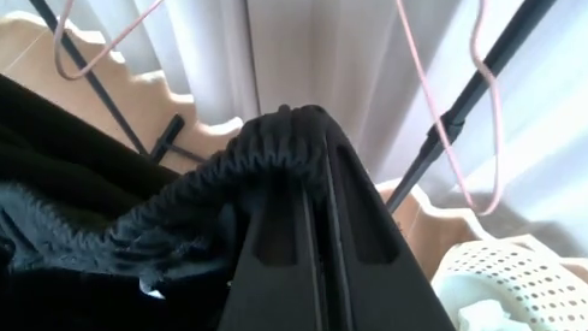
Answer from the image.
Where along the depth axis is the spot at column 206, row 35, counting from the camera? Close to 102.5 cm.
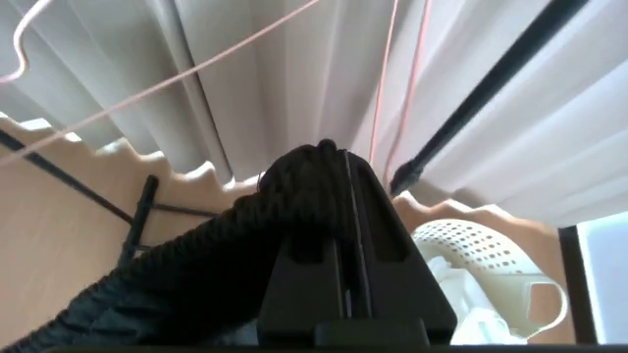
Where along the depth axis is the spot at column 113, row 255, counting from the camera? Close to 118.2 cm.
